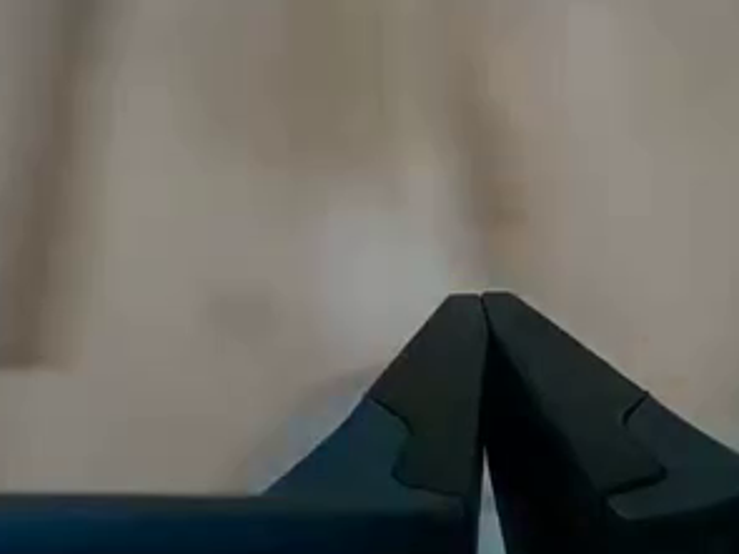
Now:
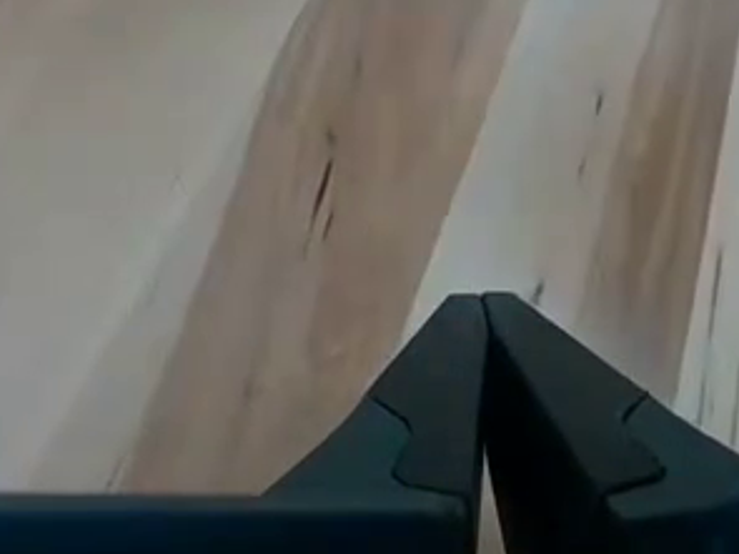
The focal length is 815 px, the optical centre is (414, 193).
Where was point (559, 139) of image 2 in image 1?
out of view
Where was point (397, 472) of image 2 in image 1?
on the gripper
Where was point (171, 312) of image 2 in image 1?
out of view
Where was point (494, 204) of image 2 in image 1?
out of view
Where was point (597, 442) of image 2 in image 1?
on the gripper
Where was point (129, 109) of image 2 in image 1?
out of view
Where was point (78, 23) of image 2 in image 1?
out of view
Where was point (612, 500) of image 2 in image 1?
on the gripper
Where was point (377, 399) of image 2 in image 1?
on the gripper
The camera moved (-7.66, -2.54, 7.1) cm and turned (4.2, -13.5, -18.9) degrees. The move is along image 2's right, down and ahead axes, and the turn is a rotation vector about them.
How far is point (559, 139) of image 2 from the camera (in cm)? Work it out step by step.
Match in image 1: out of view, so can't triangulate
Depth ≈ 15.3 cm
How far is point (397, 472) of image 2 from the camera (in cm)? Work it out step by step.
Match in image 1: it moves with the camera, so can't triangulate
Depth ≈ 6.0 cm
